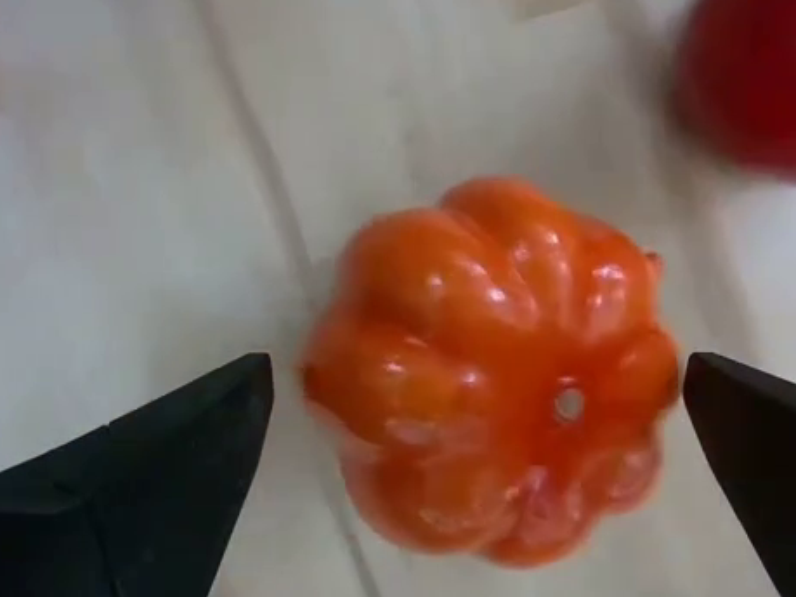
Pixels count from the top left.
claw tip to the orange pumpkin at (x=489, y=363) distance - 1.2 centimeters.
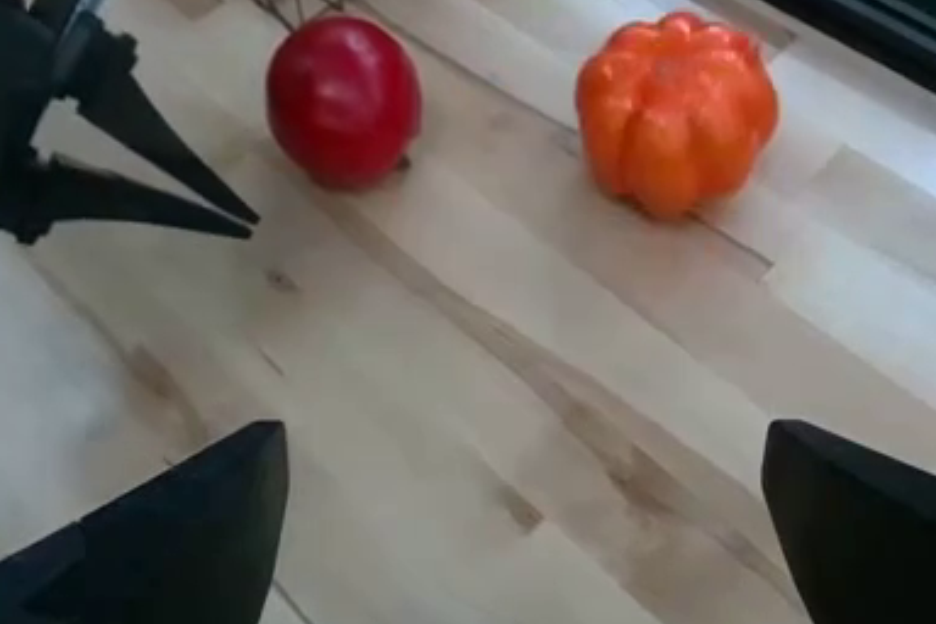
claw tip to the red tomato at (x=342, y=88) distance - 25.7 centimeters.
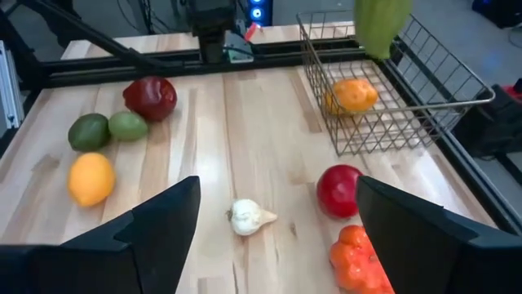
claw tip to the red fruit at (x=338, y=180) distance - 24.8 centimeters.
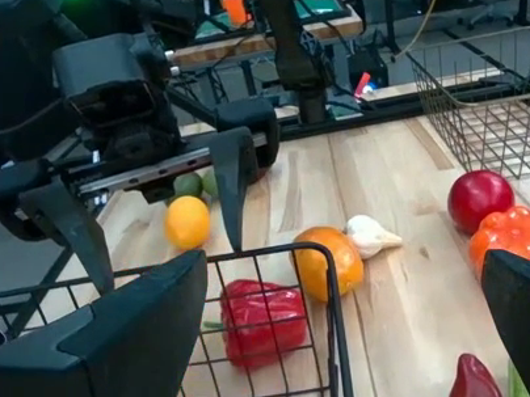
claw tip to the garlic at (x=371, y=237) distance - 34.0 centimeters.
